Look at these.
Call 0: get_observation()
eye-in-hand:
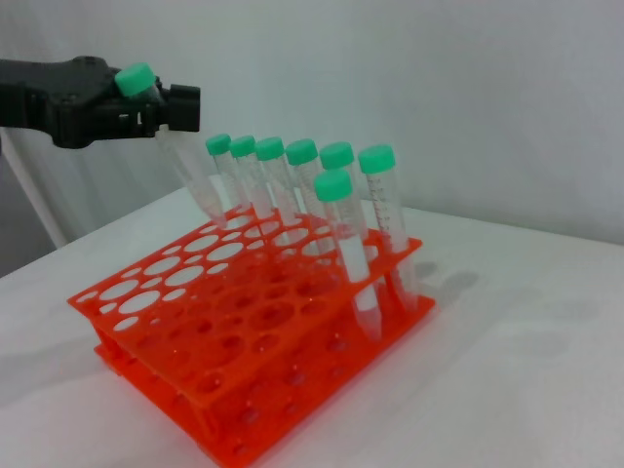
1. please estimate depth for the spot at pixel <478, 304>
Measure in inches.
around 15.9 inches
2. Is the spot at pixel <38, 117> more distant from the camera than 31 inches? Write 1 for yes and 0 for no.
0
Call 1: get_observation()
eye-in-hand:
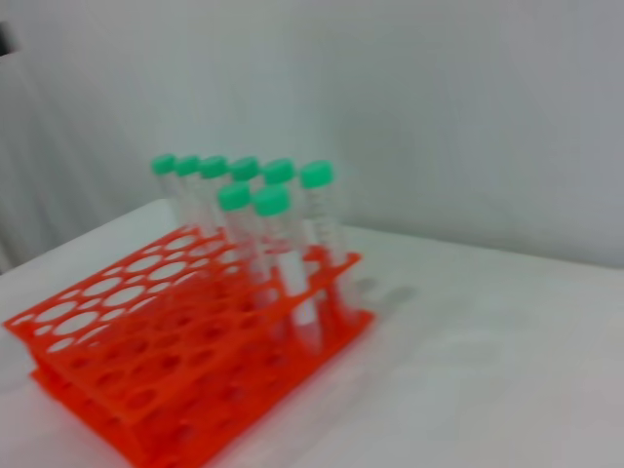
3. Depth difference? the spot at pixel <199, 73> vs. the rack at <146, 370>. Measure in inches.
around 12.0 inches
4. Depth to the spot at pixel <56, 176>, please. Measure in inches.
around 40.7 inches
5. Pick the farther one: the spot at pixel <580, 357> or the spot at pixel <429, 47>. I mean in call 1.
the spot at pixel <429, 47>
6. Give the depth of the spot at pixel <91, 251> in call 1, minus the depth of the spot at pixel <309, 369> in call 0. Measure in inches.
12.6 inches
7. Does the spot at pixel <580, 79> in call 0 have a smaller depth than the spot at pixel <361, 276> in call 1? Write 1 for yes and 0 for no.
1
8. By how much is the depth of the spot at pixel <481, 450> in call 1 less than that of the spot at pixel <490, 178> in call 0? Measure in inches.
7.8 inches
